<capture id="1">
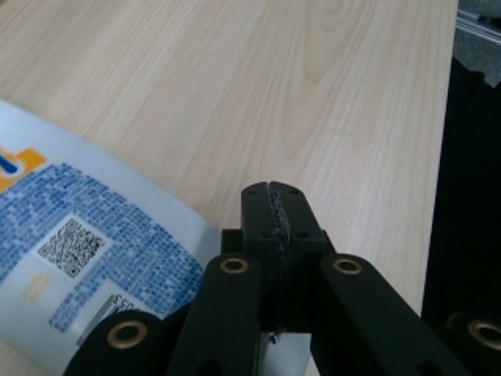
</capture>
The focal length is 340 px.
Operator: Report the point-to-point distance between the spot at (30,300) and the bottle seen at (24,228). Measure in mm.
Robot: 23 mm
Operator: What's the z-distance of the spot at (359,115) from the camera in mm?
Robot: 166 mm
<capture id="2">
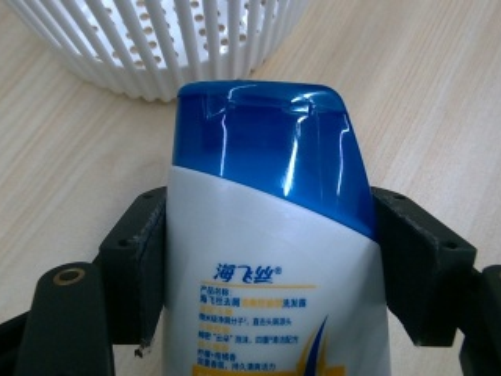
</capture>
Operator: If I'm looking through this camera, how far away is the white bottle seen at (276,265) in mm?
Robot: 65 mm
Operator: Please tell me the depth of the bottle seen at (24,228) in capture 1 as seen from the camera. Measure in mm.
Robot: 108 mm
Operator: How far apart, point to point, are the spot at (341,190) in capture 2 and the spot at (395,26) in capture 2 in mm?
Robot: 138 mm
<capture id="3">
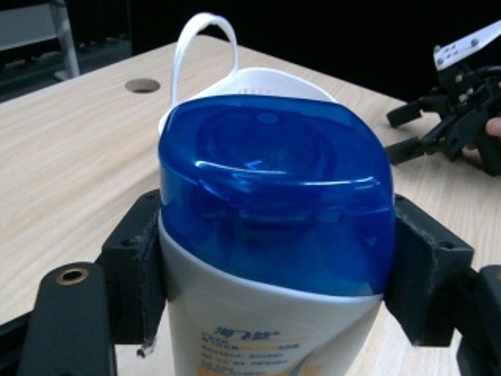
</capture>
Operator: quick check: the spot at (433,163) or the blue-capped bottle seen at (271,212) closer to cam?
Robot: the blue-capped bottle seen at (271,212)
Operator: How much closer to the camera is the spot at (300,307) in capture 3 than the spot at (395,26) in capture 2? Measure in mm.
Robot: 98 mm
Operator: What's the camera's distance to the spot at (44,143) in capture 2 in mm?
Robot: 148 mm
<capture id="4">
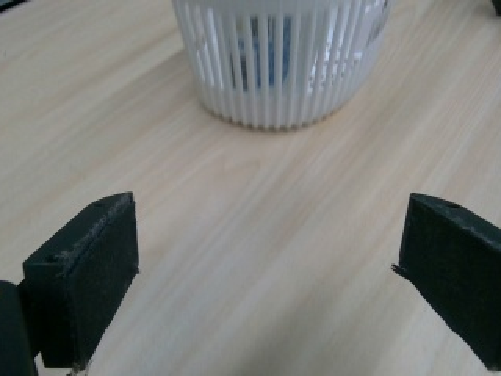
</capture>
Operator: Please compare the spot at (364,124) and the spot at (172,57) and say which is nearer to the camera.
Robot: the spot at (364,124)
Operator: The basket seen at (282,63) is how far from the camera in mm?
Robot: 188 mm
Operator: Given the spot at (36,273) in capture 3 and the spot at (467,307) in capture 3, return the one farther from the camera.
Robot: the spot at (36,273) in capture 3
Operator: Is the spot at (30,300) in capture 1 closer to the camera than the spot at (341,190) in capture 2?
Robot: nope
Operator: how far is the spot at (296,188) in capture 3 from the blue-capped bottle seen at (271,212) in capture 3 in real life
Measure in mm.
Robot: 7 mm
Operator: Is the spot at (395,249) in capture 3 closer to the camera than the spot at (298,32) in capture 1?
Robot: yep
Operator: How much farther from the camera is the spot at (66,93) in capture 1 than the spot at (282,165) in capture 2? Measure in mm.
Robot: 76 mm
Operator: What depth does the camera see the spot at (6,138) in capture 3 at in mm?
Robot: 349 mm
